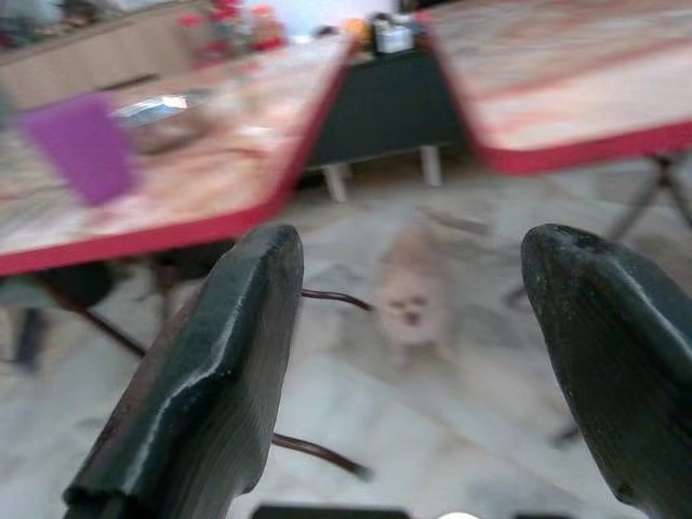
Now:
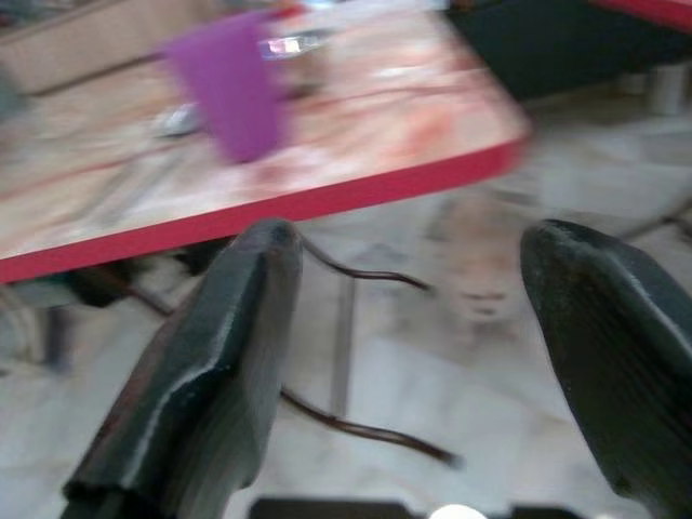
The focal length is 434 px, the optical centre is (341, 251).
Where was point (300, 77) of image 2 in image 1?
[181, 130]
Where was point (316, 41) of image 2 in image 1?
[199, 99]
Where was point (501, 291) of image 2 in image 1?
[419, 317]
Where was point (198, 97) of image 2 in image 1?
[54, 156]
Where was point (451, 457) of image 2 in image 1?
[364, 471]
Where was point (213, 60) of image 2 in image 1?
[58, 131]
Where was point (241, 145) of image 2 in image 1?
[92, 192]
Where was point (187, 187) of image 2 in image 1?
[47, 223]
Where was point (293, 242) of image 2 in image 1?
on the gripper
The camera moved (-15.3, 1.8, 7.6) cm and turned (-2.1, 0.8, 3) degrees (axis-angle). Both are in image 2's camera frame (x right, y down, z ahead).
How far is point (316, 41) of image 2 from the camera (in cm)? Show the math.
In image 1: (199, 99)
Lens distortion: small
Without the rotation = (199, 99) rotated by (2.1, -0.8, -3) degrees = (182, 88)
Shift in x = 182 - 316 = -134 px
Pixels from centre = 182 - 341 = -159 px
Depth = (focal length · move right - pixels from centre · move ahead) / shift = (434 · (-15.3) - (-159) · 7.6) / (-134) = (-6640.2 - (-1208.4)) / (-134) = -5431.8 / (-134) = 40.5 cm
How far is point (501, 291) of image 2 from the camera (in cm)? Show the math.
In image 1: (419, 317)
Lens distortion: small
Without the rotation = (419, 317) rotated by (2.1, -0.8, -3) degrees = (415, 297)
Shift in x = 415 - 501 = -86 px
Pixels from centre = 415 - 341 = 74 px
Depth = (focal length · move right - pixels from centre · move ahead) / shift = (434 · (-15.3) - 74 · 7.6) / (-86) = (-6640.2 - 562.4) / (-86) = -7202.6 / (-86) = 83.8 cm
